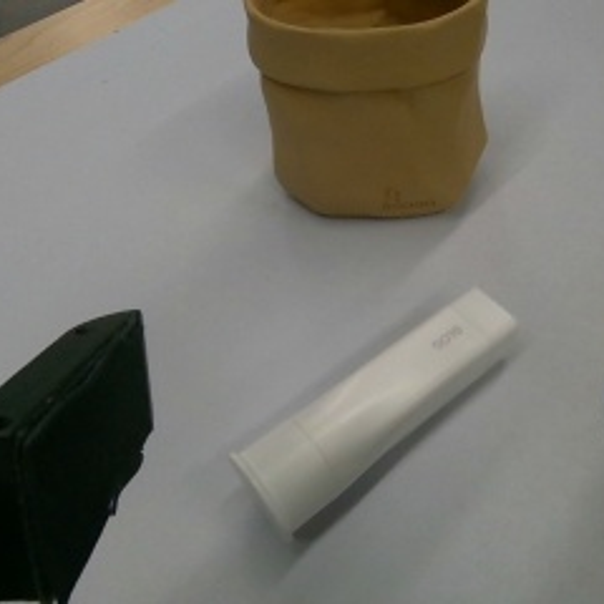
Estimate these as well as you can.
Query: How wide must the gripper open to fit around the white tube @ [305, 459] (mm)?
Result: About 22 millimeters.
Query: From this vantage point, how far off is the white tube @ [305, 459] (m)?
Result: Depth: 0.137 meters.
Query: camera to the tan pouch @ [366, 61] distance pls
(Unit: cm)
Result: Somewhere near 15.9 centimeters.
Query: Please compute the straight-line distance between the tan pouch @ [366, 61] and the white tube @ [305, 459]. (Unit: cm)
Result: About 11.3 centimeters apart.
